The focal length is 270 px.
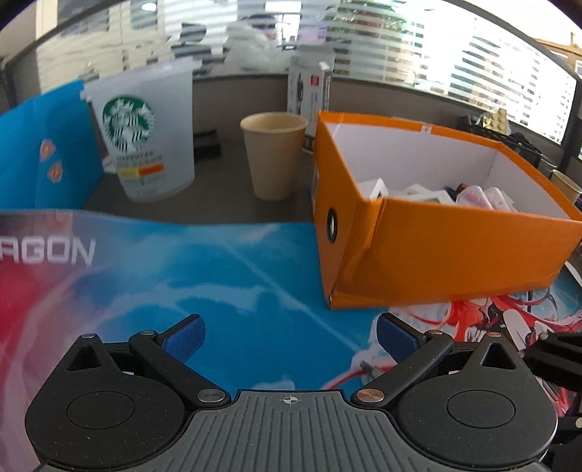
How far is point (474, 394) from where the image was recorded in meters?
0.05

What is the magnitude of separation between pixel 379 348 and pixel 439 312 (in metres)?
0.07

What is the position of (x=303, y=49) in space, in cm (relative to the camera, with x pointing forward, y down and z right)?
(35.0, -32.5, 1.8)

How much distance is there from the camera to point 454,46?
32.0 centimetres

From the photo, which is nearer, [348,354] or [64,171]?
[348,354]

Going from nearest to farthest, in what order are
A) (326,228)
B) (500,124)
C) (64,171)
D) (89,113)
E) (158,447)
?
(158,447) → (326,228) → (64,171) → (89,113) → (500,124)

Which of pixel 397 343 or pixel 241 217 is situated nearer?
pixel 397 343

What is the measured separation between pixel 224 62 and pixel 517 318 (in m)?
0.55

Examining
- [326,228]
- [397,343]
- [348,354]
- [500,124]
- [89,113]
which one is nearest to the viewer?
[397,343]

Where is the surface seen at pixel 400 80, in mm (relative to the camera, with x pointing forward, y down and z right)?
(386, -303, 193)

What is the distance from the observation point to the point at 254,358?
179mm

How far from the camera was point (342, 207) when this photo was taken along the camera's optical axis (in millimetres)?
174

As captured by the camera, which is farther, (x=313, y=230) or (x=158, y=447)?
(x=313, y=230)

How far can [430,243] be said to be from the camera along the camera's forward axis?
16.0 centimetres

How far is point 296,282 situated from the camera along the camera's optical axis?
231 millimetres

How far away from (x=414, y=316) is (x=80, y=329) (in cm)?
28.8

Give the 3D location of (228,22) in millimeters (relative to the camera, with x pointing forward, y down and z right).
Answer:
(326, -382, -106)

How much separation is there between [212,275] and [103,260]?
0.13 meters

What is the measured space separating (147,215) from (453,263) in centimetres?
33.1

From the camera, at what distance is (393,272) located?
17.8cm

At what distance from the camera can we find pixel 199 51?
35.7 cm

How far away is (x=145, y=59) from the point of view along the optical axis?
355mm

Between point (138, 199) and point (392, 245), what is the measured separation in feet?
1.05
